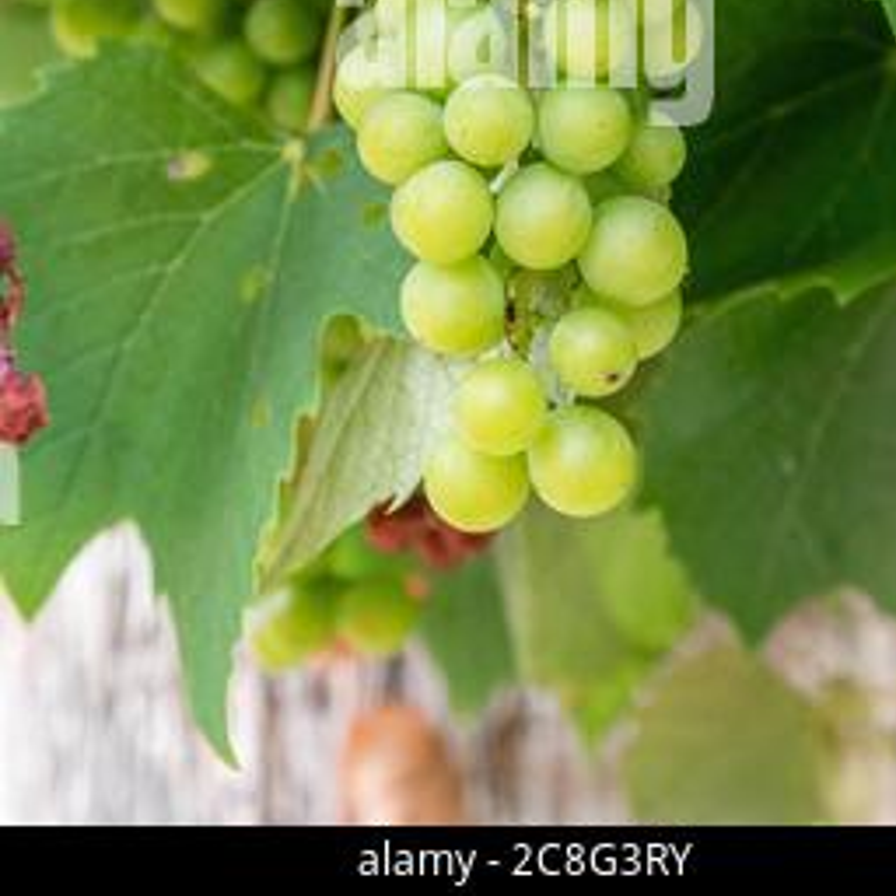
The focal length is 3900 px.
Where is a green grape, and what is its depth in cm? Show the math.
Pixel: (582, 463)
Edge pixels: (579, 407), (586, 516)
Span in the image = sqrt((586 - 579)^2 + (516 - 407)^2) = 109 px
Real span: about 1.6 cm
Distance from the camera = focal length * real span / span in the image = 3900 * 1.6 / 109 = 57.2 cm
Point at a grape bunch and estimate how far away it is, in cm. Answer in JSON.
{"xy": [554, 141], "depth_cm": 58.1}
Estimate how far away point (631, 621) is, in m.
0.924
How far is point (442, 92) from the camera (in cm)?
58.9
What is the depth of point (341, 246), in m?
0.696
